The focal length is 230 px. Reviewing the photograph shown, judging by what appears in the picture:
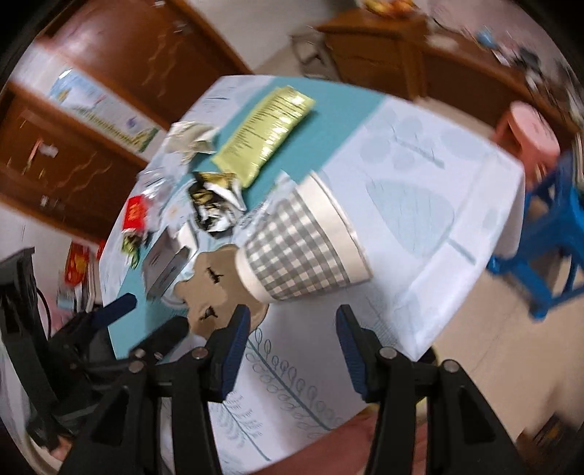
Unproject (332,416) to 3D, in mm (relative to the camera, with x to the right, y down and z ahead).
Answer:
(34, 139, 150)

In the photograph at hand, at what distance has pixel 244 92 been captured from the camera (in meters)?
0.347

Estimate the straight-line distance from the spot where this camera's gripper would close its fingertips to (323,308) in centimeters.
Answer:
5.9

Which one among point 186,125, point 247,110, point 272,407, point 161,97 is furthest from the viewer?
point 161,97

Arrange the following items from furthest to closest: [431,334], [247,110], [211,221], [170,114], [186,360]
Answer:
[170,114]
[247,110]
[211,221]
[431,334]
[186,360]

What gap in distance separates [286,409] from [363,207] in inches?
7.77

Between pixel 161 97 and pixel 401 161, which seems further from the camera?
pixel 161 97

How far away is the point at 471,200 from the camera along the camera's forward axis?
0.143m

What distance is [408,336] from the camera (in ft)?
0.475

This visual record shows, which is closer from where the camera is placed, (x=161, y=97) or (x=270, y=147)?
(x=270, y=147)

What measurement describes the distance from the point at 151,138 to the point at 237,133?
1715mm

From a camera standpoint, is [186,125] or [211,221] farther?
[186,125]

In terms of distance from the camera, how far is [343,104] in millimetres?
231

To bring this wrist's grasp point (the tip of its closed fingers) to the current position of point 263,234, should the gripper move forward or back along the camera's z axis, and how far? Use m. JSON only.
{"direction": "forward", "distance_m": 0.027}

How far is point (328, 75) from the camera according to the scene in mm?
1160

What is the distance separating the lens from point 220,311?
186 mm

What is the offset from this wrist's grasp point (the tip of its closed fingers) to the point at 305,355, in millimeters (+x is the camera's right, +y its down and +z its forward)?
(10, 52, 48)

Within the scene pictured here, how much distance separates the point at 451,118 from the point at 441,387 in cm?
128.4

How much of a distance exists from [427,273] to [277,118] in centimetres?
23.3

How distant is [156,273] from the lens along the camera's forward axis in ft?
0.890

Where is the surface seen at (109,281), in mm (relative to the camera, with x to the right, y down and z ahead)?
(-455, 75, 416)

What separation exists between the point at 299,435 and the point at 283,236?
0.181 m

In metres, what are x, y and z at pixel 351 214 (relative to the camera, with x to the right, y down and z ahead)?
(0.052, -0.033, 0.192)

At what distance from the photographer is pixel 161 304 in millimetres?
284

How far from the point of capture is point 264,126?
24.3 centimetres

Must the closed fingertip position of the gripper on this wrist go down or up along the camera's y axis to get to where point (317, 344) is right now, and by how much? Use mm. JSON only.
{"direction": "down", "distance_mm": 41}

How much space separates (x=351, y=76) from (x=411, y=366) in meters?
1.469
